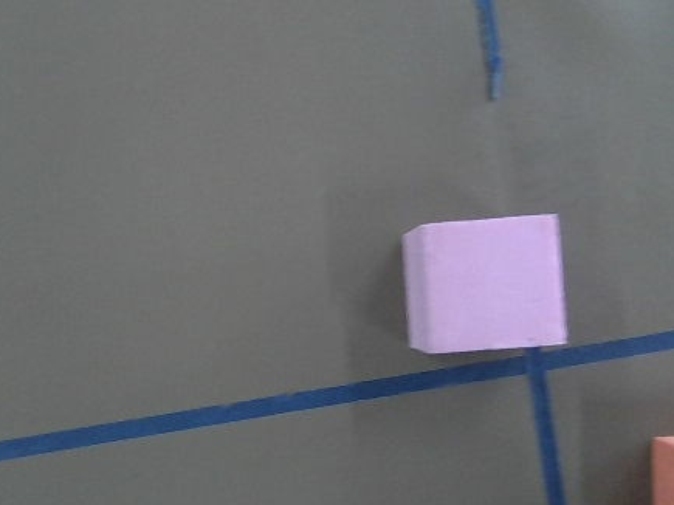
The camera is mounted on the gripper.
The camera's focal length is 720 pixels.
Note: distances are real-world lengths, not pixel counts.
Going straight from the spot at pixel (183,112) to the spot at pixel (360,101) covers 9.4 centimetres.
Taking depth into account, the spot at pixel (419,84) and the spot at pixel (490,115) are 4.2 centimetres apart.
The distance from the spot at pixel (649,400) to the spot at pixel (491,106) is 17.7 centimetres.
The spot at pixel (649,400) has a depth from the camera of 38.6 centimetres.
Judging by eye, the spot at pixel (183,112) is 37.9 centimetres from the camera.
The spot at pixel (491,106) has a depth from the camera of 39.2 centimetres.
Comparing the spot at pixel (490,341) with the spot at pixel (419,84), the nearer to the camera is the spot at pixel (490,341).
